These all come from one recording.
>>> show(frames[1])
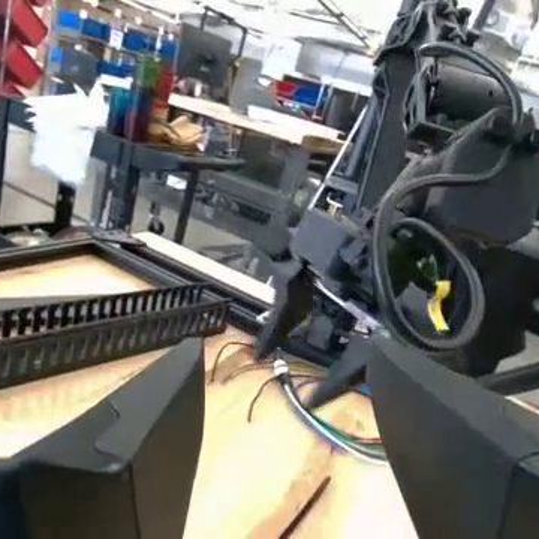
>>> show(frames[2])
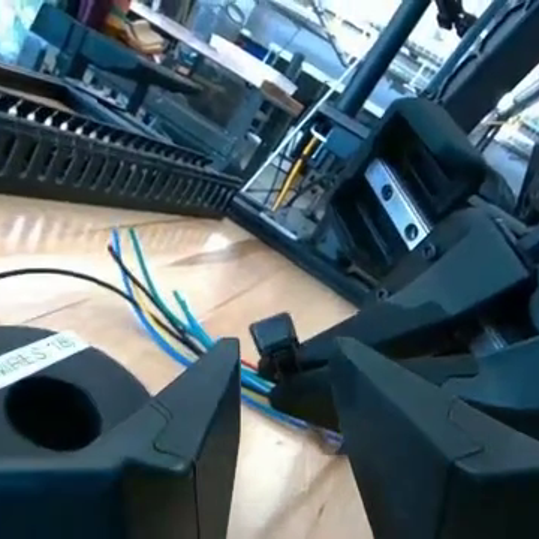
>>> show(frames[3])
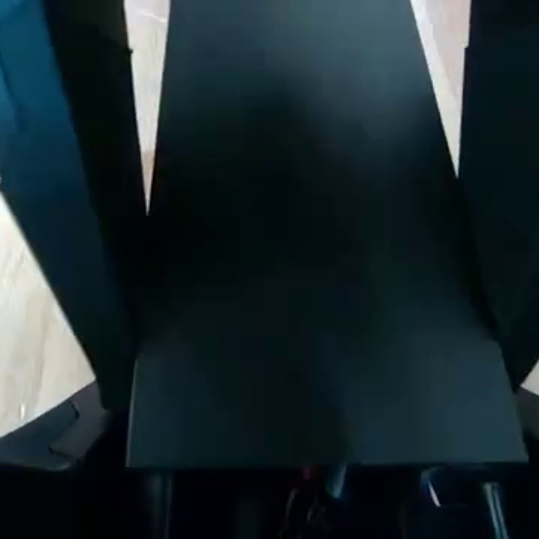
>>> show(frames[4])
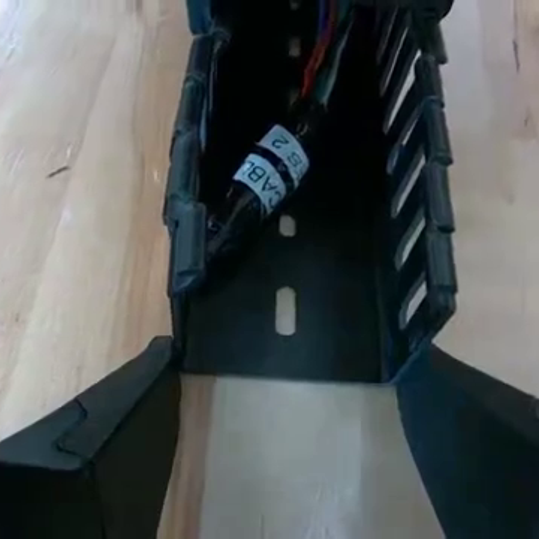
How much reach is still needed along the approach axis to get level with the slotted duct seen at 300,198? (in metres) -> roughly 0.030 m
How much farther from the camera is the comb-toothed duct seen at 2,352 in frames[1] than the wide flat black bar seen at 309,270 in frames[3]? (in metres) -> 0.313 m
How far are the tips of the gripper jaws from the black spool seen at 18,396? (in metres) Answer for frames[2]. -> roughly 0.075 m
